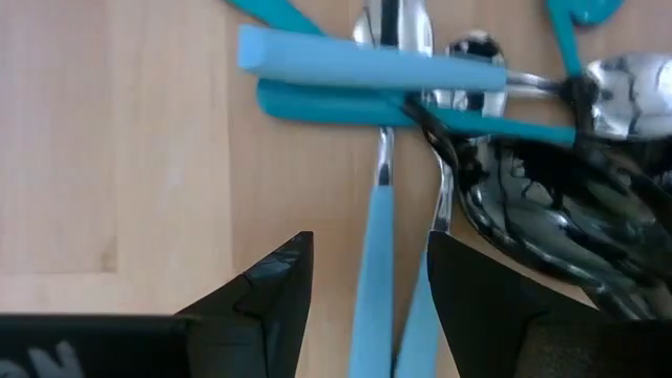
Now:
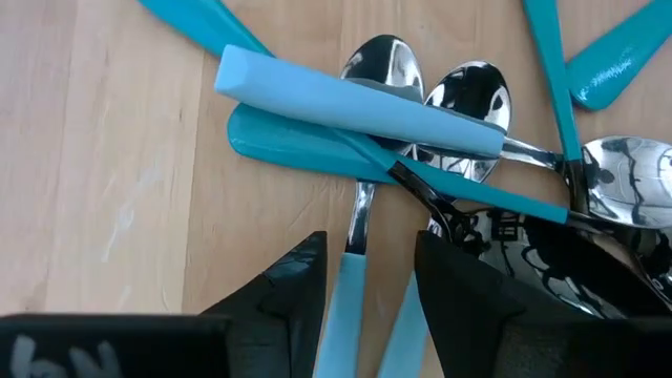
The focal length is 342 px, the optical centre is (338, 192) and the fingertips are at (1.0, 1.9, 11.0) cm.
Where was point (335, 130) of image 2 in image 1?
[351, 88]
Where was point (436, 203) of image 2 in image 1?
[446, 136]
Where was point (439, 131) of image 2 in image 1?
[445, 78]
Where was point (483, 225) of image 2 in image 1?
[483, 154]
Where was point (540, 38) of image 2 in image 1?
out of view
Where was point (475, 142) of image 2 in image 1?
[480, 82]
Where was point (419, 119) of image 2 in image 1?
[426, 70]
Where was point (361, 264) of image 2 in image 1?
[389, 197]
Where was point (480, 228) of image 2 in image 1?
[480, 157]
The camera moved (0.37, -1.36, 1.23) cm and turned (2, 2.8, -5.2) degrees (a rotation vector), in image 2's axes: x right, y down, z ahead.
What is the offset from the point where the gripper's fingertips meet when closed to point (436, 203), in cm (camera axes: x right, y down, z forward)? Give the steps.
Same point in image 1: (446, 136)
Lens distortion: small
With the camera's turn undone = (446, 136) rotated by (-2, -2.8, 5.2) degrees = (431, 158)
Parallax in y = 158 − 203 = -45 px
Pixels from centre = 158 − 192 = -34 px
Depth = (focal length × move down − pixels from centre × move ahead) ÷ parallax = (342 × (-1.36) − (-34) × 1.23) ÷ (-45) = (-465.12 − (-41.82)) ÷ (-45) = -423.3 ÷ (-45) = 9.4 cm
Right of the camera = (x − centre x) × depth ÷ focal length = (436 − 338) × 9.4 ÷ 342 = 2.7 cm
Down from the camera = (y − centre y) × depth ÷ focal length = (203 − 192) × 9.4 ÷ 342 = 0.3 cm
Offset = (right, down, depth) − fingertips = (2.7, 0.3, 9.4) − (1.0, 1.9, 11.0) = (1.7, -1.6, -1.6) cm
Between the fingers? no
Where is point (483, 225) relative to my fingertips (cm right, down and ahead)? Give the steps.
Same point in image 1: (483, 154)
Lens distortion: small
With the camera's turn undone = (483, 154) rotated by (-2, -2.8, 5.2) degrees = (466, 179)
Parallax in y = 179 − 225 = -46 px
Pixels from centre = 179 − 192 = -13 px
Depth = (focal length × move down − pixels from centre × move ahead) ÷ parallax = (342 × (-1.36) − (-13) × 1.23) ÷ (-46) = (-465.12 − (-15.99)) ÷ (-46) = -449.13 ÷ (-46) = 9.8 cm
Right of the camera = (x − centre x) × depth ÷ focal length = (483 − 338) × 9.8 ÷ 342 = 4.2 cm
Down from the camera = (y − centre y) × depth ÷ focal length = (225 − 192) × 9.8 ÷ 342 = 0.9 cm
Offset = (right, down, depth) − fingertips = (4.2, 0.9, 9.8) − (1.0, 1.9, 11.0) = (3.2, -1.0, -1.2) cm
Between the fingers? maybe
